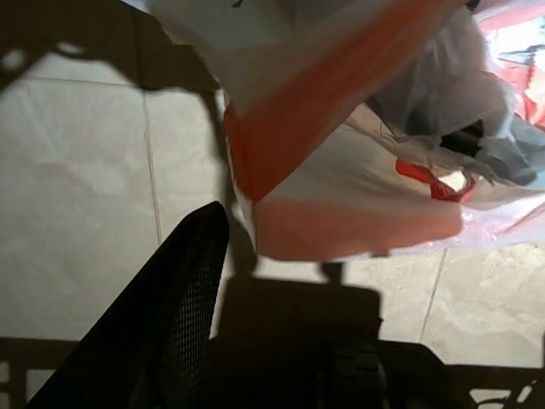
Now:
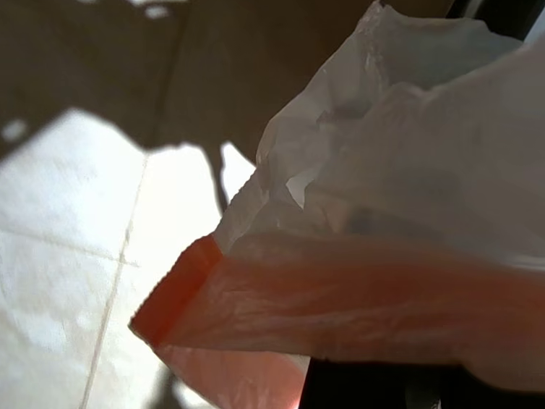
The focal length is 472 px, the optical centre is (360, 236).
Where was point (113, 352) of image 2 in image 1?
[166, 187]
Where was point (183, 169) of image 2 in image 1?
out of view
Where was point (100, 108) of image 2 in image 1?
out of view
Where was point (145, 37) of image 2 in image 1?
out of view
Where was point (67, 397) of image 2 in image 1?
[144, 241]
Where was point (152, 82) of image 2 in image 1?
out of view
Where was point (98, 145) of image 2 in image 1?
out of view
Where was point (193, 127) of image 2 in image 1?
out of view
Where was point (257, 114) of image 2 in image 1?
out of view
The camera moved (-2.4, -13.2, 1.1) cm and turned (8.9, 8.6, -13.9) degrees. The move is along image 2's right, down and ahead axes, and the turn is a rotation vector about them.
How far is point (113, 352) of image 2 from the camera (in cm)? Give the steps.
Match in image 1: (166, 187)
Lens distortion: small
Corrected for the turn = (166, 187) rotated by (-8.9, -8.6, 13.9) degrees = (91, 202)
Disparity in y = 202 - 352 = -150 px
Pixels from centre = 202 - 236 = -34 px
Depth = (focal length · move down - pixels from centre · move ahead) / disparity = (472 · (-13.2) - (-34) · 1.1) / (-150) = (-6230.4 - (-37.4)) / (-150) = -6193 / (-150) = 41.3 cm
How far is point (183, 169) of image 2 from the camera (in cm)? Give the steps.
Match in image 1: out of view, so can't triangulate
Depth by eye ≈ 34.6 cm
